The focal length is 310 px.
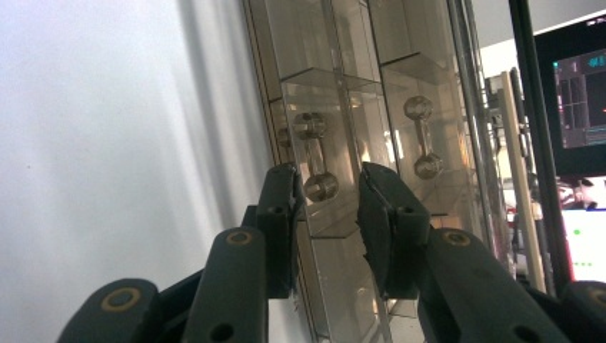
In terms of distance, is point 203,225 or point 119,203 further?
point 203,225

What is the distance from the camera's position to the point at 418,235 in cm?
7.3

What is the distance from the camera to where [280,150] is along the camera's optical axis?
0.598 feet

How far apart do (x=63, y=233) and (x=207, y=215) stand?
57 mm

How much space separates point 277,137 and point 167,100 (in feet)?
0.213

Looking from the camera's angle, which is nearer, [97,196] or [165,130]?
[97,196]

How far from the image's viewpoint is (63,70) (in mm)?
106

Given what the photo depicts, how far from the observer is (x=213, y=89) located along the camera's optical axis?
0.157 metres

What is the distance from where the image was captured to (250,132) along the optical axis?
17.5 cm

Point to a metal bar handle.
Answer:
(315, 153)

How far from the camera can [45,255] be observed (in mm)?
97

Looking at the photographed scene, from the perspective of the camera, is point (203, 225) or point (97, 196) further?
point (203, 225)

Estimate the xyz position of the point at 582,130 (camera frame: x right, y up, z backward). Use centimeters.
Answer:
(117.3, 16.9, -129.2)

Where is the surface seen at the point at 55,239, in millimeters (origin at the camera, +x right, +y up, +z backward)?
(-80, -22, -100)

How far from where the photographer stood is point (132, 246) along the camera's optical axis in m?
0.118

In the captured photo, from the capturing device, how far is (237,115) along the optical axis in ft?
0.552

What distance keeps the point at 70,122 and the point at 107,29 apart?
0.132ft

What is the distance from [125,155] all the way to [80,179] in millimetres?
18

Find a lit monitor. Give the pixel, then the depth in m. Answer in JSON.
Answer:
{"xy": [579, 107], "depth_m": 1.293}
